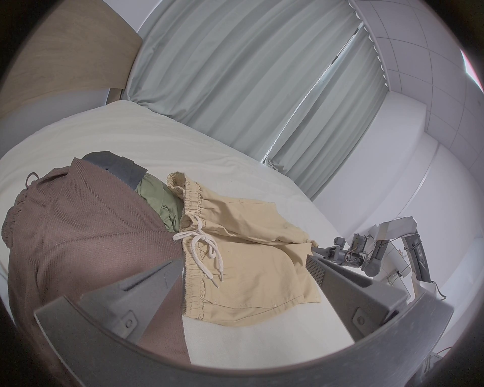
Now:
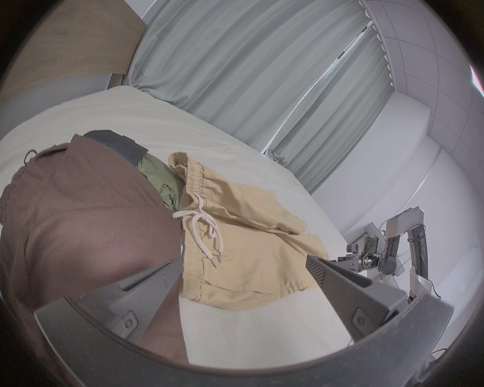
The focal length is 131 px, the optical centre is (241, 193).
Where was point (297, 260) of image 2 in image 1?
[298, 273]
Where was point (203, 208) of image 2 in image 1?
[203, 228]
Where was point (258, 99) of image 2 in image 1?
[254, 109]
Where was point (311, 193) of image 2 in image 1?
[312, 199]
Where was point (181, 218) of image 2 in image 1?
[181, 240]
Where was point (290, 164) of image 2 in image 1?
[290, 171]
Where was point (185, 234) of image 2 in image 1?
[186, 256]
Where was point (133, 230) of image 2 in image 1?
[135, 256]
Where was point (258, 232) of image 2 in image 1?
[258, 246]
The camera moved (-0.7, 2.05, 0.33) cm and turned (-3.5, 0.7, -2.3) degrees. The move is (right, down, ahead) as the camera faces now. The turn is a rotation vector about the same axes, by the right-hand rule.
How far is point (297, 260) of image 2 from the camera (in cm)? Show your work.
Same point in image 1: (298, 273)
Lens distortion: too large to triangulate
Depth: about 32.7 cm
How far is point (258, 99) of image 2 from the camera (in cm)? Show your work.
Same point in image 1: (254, 109)
Lens distortion: too large to triangulate
Depth: about 98.9 cm
